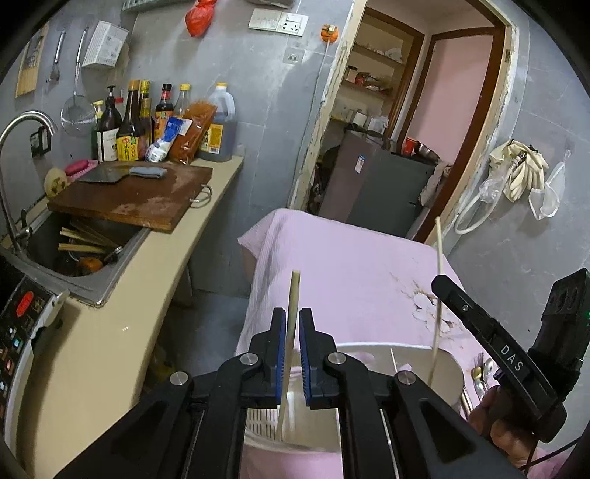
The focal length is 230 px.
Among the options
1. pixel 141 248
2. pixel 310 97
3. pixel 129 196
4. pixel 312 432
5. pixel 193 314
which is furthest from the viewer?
pixel 193 314

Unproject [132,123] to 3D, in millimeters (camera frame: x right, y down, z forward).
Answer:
(-445, -372, 436)

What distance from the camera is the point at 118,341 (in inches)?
7.56

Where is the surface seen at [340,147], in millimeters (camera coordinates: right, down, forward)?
(346, -777, 1455)

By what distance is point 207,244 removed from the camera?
94.4cm

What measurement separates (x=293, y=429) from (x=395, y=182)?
1.271 m

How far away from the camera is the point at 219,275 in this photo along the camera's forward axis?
107.0 centimetres

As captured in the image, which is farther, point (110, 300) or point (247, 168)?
point (247, 168)

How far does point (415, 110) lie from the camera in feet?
4.495

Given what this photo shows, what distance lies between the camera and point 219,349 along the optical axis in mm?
959

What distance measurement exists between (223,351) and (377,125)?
199.3cm

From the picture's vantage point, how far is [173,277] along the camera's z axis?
0.287 meters

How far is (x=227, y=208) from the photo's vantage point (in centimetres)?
84.1

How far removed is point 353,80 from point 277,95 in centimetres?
144.4

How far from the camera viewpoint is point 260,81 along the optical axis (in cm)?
54.5

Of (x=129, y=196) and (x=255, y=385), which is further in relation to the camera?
(x=129, y=196)

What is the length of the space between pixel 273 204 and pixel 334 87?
48.4 cm

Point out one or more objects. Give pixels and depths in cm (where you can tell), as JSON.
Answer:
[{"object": "wooden cutting board", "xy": [140, 199], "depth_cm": 35.5}, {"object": "sink", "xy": [44, 244]}, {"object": "pale chopstick", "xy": [291, 332]}, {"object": "open doorway", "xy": [398, 122], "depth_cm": 155.7}, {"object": "beige counter", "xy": [122, 317], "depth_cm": 21.5}, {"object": "white utensil holder", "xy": [448, 363]}]
